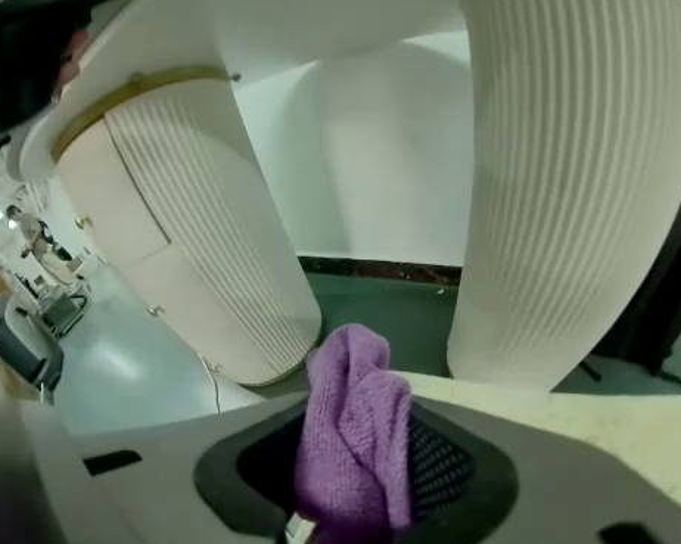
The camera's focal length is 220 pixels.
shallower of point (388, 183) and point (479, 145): Point (479, 145).
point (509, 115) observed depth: 155 millimetres.
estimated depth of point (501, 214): 217 millimetres.
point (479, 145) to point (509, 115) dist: 70 millimetres.
